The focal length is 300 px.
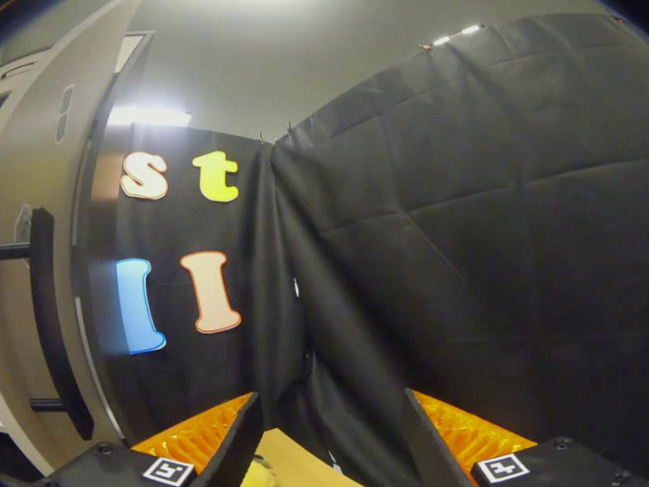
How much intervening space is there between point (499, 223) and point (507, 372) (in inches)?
14.90

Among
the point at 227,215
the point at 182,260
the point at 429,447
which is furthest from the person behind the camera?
the point at 227,215

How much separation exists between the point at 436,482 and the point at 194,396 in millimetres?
921

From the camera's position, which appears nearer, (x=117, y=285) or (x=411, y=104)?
(x=117, y=285)

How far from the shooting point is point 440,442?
7.7 centimetres

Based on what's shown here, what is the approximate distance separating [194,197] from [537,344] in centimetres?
118.0

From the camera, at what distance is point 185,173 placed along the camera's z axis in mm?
1008

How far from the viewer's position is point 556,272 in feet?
1.431

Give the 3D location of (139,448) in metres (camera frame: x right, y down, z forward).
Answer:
(-0.071, 0.083, 0.063)

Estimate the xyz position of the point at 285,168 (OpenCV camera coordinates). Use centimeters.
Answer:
(-16.8, -37.6, 121.8)

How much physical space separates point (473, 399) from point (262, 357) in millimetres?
739

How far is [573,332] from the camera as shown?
0.388 m

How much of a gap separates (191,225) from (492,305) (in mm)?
974

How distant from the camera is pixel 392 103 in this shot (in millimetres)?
773

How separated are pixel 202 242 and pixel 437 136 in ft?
2.790

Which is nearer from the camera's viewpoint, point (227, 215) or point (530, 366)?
point (530, 366)

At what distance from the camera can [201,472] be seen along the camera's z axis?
0.058 meters

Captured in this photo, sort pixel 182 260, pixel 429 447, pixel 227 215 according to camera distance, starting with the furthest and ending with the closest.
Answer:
pixel 227 215 → pixel 182 260 → pixel 429 447

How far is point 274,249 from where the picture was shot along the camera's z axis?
1.143 m

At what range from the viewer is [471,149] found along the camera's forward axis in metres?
0.588

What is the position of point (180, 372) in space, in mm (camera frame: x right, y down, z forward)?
(-452, 438, 728)

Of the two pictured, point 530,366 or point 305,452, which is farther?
point 305,452

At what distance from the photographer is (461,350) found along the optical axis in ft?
1.923
